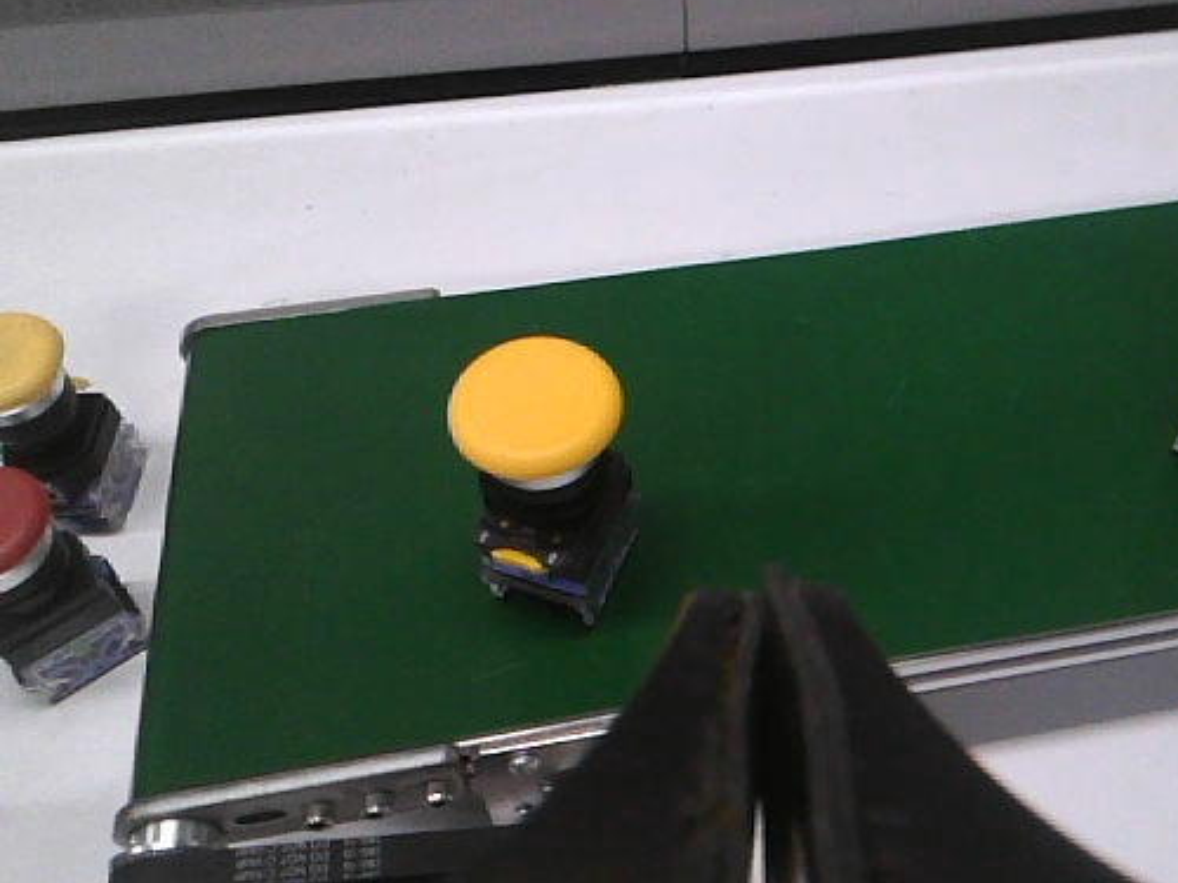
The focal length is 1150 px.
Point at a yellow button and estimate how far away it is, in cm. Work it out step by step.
Location: (535, 406)
Opposite edges: (448, 409), (623, 409)
Span in the image = 623 - 448 = 175 px
Physical span ≈ 3.8 cm
Depth = focal length * physical span / span in the image = 1150 * 3.8 / 175 = 25.0 cm
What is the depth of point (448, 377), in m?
0.351
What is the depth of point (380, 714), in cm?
28.7
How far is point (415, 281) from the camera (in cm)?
46.5
